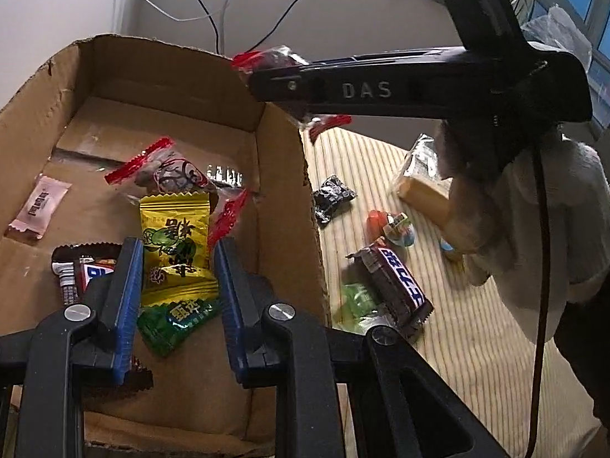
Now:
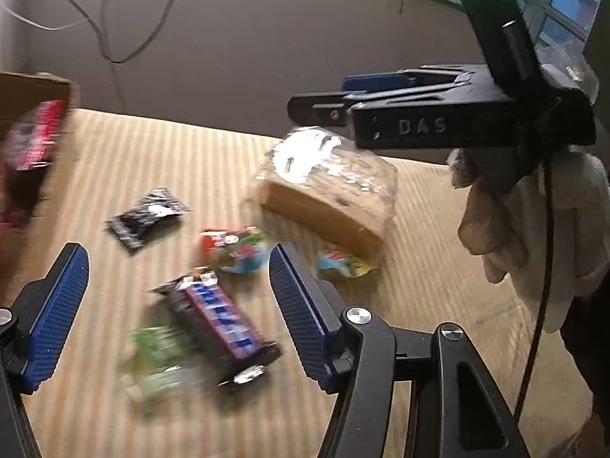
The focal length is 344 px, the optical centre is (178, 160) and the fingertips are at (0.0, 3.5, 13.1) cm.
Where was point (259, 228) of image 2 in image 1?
[405, 214]
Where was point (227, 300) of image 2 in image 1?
[402, 264]
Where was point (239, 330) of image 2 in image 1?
[412, 287]
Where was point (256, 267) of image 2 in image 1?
[411, 243]
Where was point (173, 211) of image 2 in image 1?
[346, 195]
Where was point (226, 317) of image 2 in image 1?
[404, 276]
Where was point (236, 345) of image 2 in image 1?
[413, 297]
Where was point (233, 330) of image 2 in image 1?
[410, 286]
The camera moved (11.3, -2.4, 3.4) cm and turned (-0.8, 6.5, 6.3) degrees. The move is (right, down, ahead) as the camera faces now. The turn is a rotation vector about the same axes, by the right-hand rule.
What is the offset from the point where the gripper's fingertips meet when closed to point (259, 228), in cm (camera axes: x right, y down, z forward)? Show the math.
In image 1: (405, 214)
Lens distortion: too large to triangulate
Depth by eye ≈ 24.2 cm
Right of the camera ≈ 6.0 cm
Down from the camera ≈ 5.0 cm
From the fingertips = (right, down, depth) - fingertips = (6.0, 5.0, 24.2) - (0.0, 3.5, 13.1) = (6.0, 1.5, 11.1) cm
Would closing now pinch that exact spot? no
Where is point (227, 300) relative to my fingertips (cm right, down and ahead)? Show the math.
In image 1: (402, 264)
Lens distortion: too large to triangulate
Depth by eye ≈ 17.9 cm
Right of the camera ≈ 2.7 cm
Down from the camera ≈ 7.8 cm
From the fingertips = (right, down, depth) - fingertips = (2.7, 7.8, 17.9) - (0.0, 3.5, 13.1) = (2.7, 4.3, 4.8) cm
Would closing now pinch that exact spot? no
